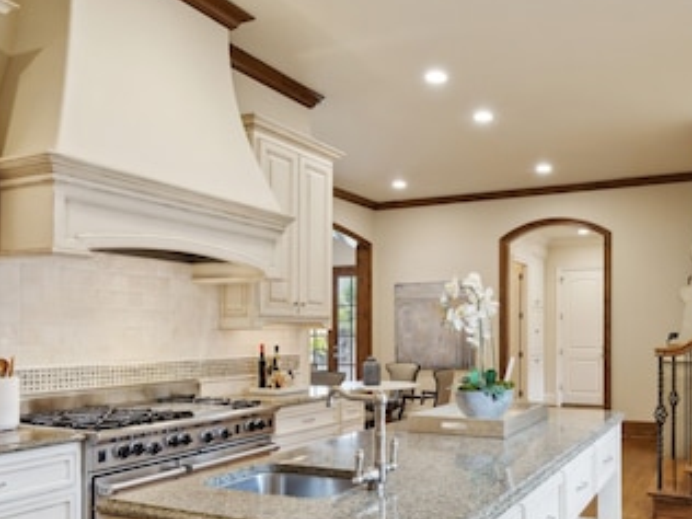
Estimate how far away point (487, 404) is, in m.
2.53
